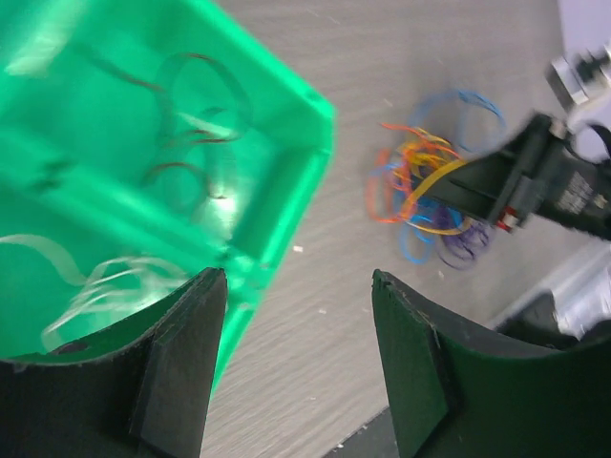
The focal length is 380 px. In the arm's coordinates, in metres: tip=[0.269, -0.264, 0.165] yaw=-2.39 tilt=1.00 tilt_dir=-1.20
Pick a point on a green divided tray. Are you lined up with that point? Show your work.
Green divided tray: at (166, 155)
Going straight down, the gripper lands at: (238, 266)
Gap right in the image: about -0.024 m
Gap up in the image: about 0.072 m
Image right, in the arm's axes = (cos(yaw), sin(yaw)) = (cos(-2.39), sin(-2.39)) = (-0.731, -0.683)
Image up, in the arm's axes = (-sin(yaw), cos(yaw)) = (0.683, -0.731)
Move = gap right * image right + gap up * image up = -0.024 * (-0.731, -0.683) + 0.072 * (0.683, -0.731) = (0.067, -0.036) m
Target = tip + move = (0.269, -0.264) + (0.067, -0.036) = (0.336, -0.300) m
Distance to move = sqrt(0.067^2 + (-0.036)^2) = 0.076 m
Lined up (within 0.02 m)? 0.076 >= 0.02, so no
